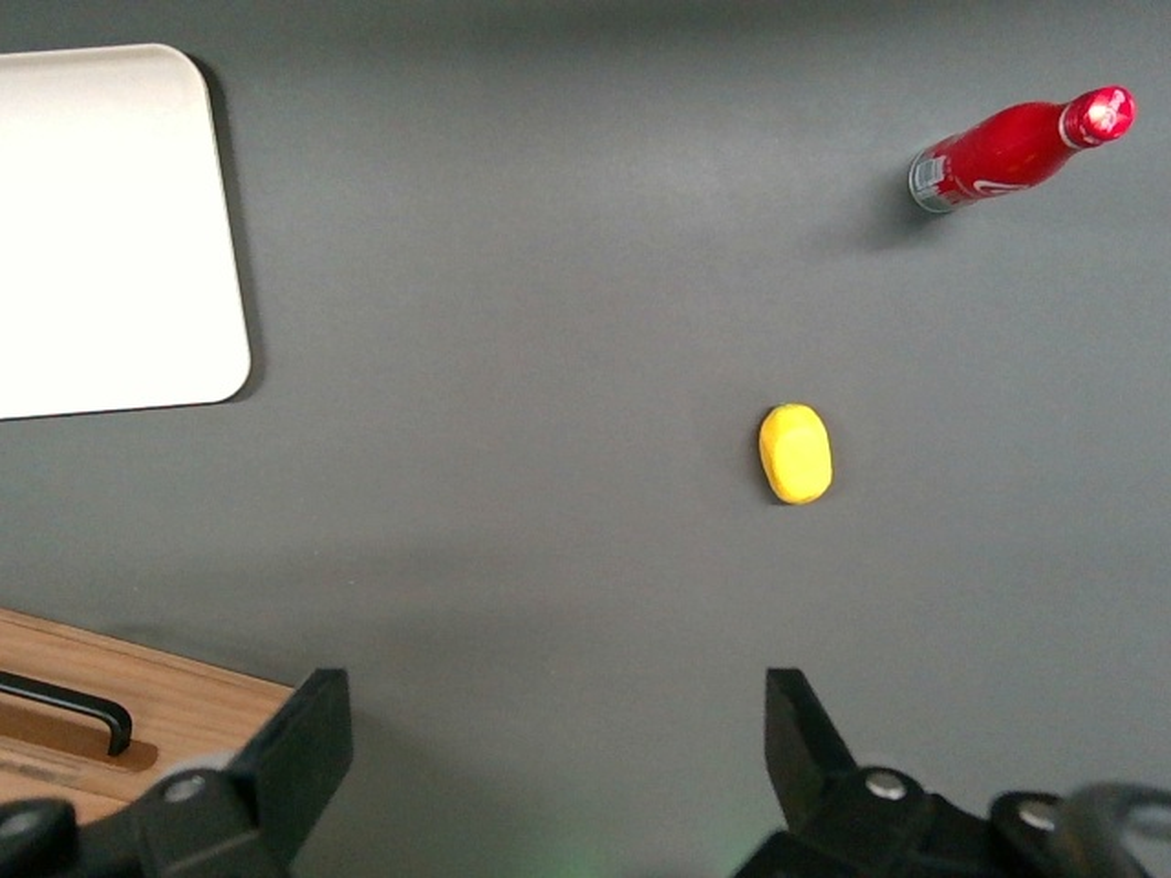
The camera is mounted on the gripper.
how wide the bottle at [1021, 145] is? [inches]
1.9
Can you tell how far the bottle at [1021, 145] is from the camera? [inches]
16.2
